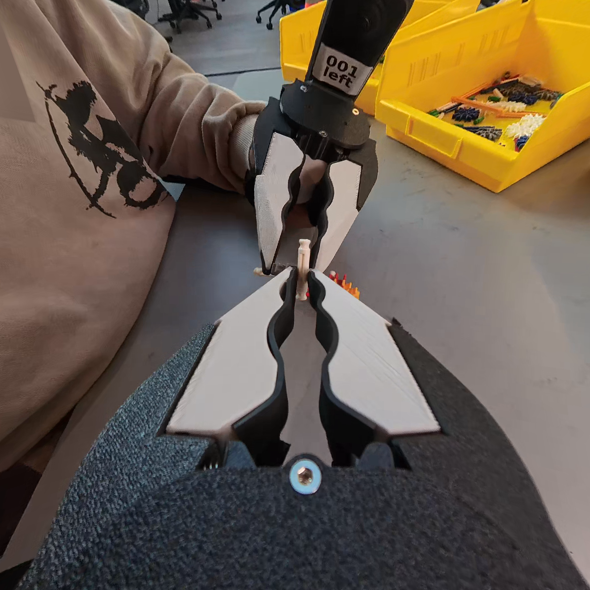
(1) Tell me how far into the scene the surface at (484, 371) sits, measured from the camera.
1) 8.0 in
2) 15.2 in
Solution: 1
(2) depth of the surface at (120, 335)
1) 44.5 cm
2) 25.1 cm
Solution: 2
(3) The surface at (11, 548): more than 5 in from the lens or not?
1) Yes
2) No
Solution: 1
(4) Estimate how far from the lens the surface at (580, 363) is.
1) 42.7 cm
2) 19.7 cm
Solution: 2
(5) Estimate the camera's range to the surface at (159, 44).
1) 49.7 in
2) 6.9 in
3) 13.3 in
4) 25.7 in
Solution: 3
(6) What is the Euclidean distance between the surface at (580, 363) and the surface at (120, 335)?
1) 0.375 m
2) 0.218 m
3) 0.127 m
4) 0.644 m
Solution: 1
